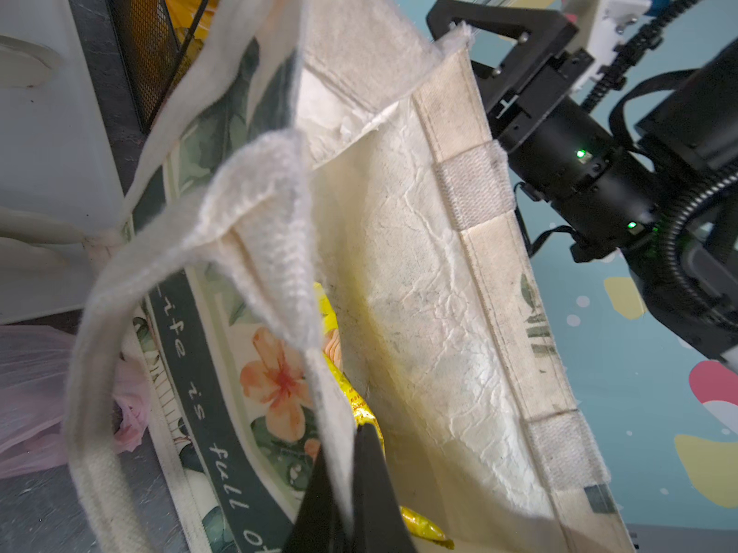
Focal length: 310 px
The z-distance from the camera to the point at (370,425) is 10 centimetres.
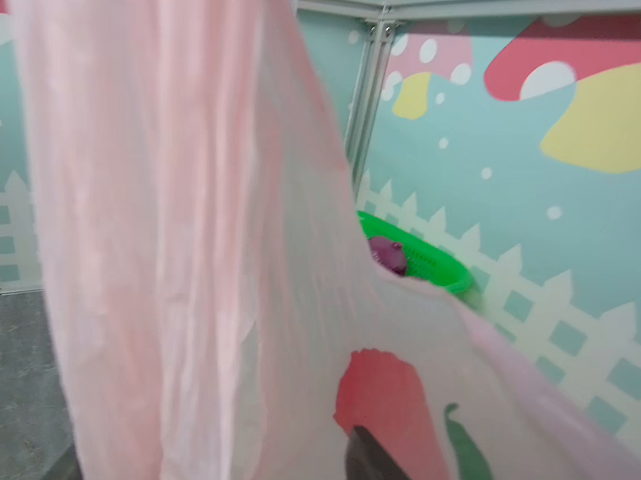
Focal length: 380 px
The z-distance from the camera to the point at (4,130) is 46 centimetres.
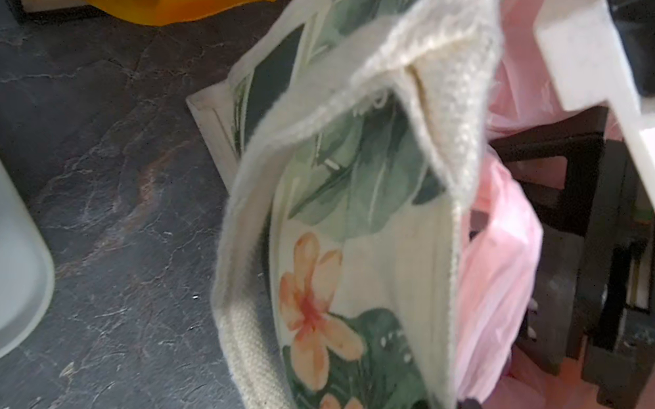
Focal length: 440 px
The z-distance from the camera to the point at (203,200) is 30 centimetres.
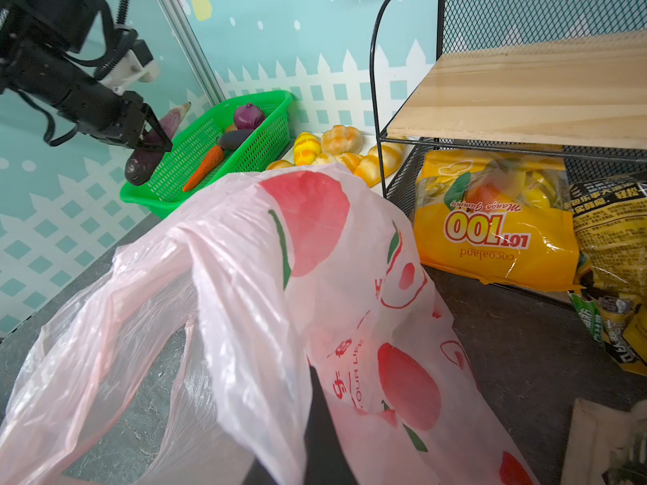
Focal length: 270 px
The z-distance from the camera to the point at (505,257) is 26 centimetres.
